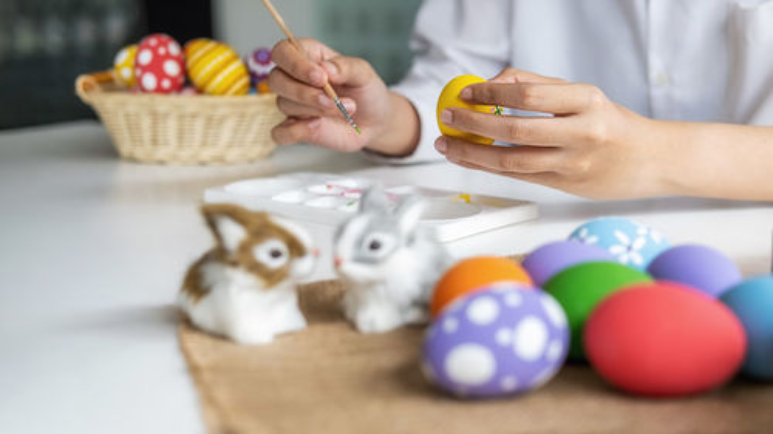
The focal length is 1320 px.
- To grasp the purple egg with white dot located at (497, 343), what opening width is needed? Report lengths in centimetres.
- About 4.0 cm.
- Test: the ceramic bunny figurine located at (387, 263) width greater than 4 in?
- No.
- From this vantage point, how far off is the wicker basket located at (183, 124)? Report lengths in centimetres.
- About 108.6 cm.
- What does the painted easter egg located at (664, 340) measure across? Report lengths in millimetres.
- About 42 mm.
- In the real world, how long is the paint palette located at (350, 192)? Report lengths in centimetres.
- About 20.8 cm.
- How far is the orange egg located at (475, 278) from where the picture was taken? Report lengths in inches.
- About 21.2 in.
